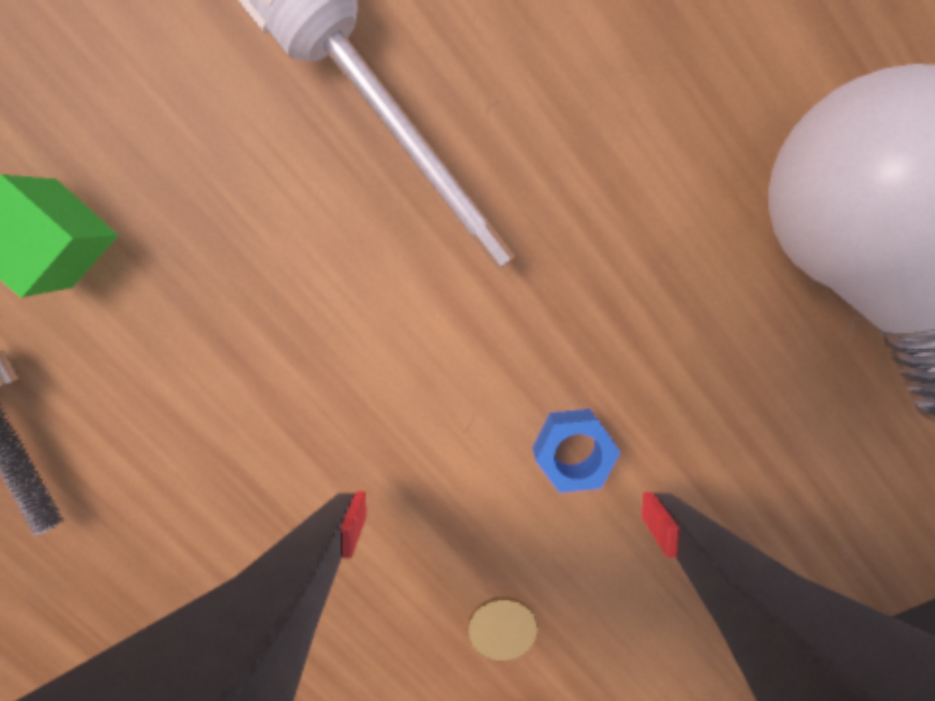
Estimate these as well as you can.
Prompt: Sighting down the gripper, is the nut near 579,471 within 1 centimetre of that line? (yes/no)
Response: no

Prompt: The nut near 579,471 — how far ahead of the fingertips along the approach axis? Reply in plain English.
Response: Along where the gripper points, the separation between its tips and the nut near 579,471 is 1.3 centimetres.

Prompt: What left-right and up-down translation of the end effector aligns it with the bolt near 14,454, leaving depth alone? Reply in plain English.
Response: Aligning the claw with the bolt near 14,454 in the gripper frame takes 12.5 centimetres to the left and 1.1 centimetres up.

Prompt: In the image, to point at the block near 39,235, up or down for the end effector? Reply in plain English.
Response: To be aimed dead at the block near 39,235, I should move in my camera view up.

